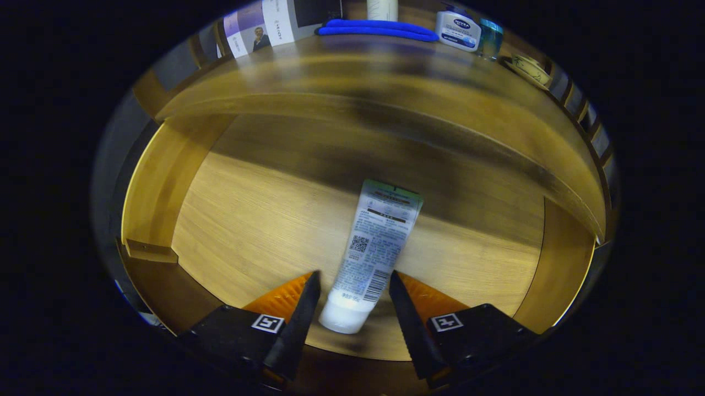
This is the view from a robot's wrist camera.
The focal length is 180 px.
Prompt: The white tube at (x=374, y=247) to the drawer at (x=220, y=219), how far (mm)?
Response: Estimated: 173 mm.

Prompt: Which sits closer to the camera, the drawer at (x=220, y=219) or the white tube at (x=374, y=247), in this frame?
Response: The white tube, by the look of it.

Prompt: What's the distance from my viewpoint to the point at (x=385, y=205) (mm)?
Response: It's about 147 mm away.

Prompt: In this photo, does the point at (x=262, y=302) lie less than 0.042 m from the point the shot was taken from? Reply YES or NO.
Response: NO

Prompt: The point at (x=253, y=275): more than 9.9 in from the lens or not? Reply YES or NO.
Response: NO

